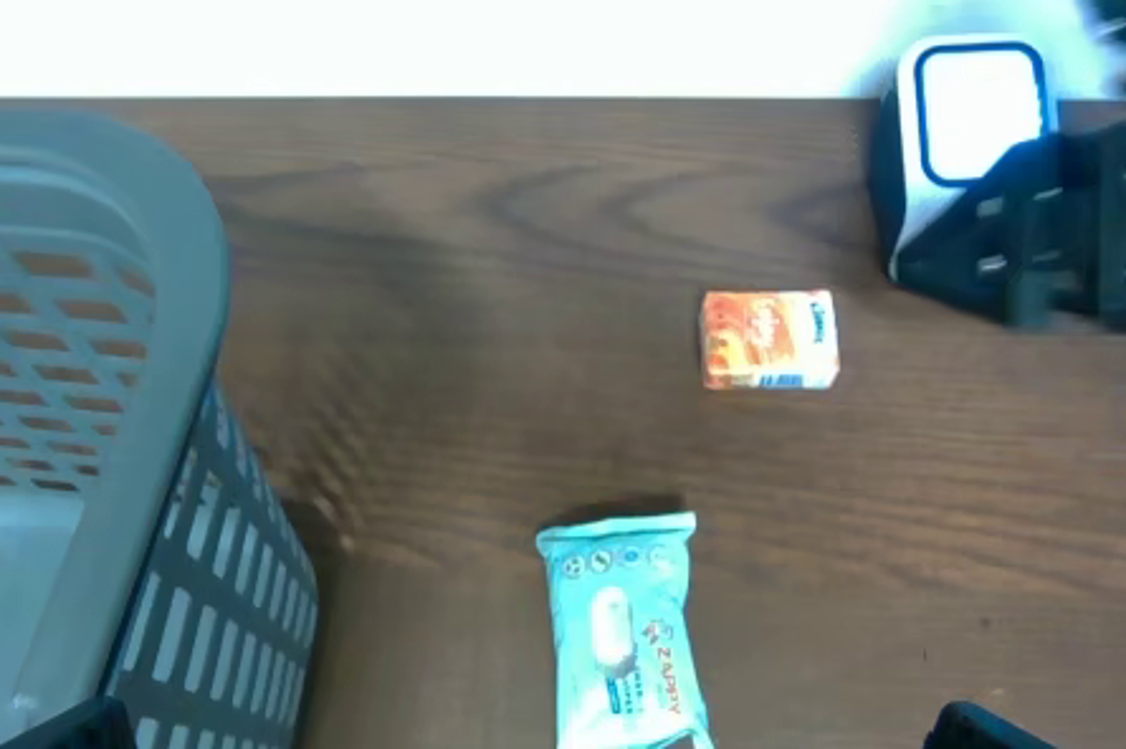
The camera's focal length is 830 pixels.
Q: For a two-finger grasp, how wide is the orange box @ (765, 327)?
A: roughly 7.6 cm
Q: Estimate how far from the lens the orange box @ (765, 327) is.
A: 47.6 cm, roughly.
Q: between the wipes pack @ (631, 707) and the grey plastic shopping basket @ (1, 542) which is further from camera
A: My answer is the grey plastic shopping basket.
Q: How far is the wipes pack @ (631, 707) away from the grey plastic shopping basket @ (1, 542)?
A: About 35.9 cm.
